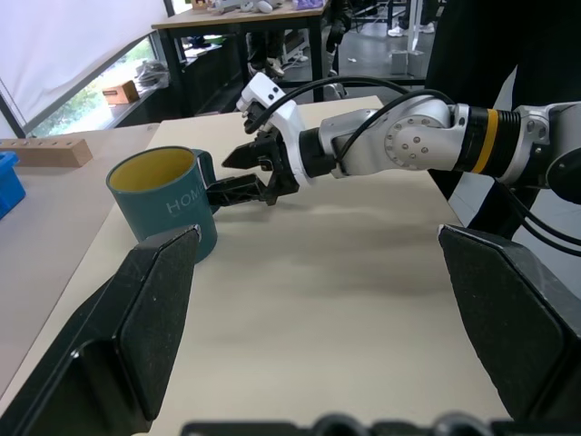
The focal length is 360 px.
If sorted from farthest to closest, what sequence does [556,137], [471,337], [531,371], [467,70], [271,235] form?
1. [467,70]
2. [271,235]
3. [556,137]
4. [471,337]
5. [531,371]

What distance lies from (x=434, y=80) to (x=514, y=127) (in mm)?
572

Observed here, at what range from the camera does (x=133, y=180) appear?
1.092 feet

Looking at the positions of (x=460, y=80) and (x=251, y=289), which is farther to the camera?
(x=460, y=80)

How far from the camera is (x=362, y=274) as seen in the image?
319mm

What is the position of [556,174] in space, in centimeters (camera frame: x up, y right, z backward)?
(3.4, 20.3, -27.0)

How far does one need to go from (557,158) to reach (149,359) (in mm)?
317

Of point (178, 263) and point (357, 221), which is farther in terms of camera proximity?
point (357, 221)

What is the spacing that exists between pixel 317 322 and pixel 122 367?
23.5 cm

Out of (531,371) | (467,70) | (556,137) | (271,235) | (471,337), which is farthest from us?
(467,70)

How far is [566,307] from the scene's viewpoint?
61mm

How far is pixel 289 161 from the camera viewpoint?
0.345 meters

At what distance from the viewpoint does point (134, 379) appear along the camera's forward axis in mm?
63

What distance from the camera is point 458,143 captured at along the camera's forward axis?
0.293 metres

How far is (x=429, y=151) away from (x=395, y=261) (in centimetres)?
10.2

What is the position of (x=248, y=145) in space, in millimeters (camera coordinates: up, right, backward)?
(77, -43, -375)

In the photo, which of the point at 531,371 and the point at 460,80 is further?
the point at 460,80

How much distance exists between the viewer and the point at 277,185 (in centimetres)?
36.5

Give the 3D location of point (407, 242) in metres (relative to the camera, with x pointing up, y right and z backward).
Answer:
(-0.022, 0.113, -0.347)

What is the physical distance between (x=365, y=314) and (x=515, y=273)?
0.224m

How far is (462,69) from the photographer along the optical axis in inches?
29.05

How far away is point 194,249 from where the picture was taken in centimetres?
9.9

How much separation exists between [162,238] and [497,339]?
0.255 feet
